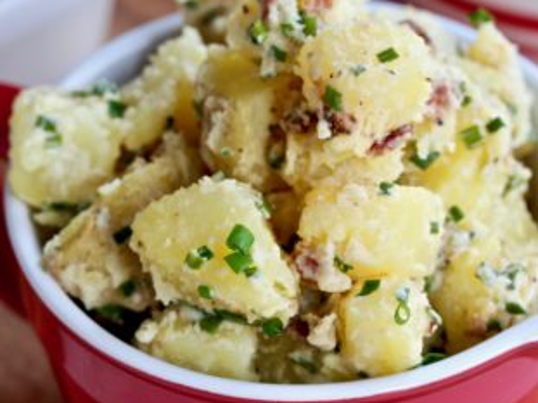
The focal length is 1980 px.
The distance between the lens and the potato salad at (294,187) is 383 mm.
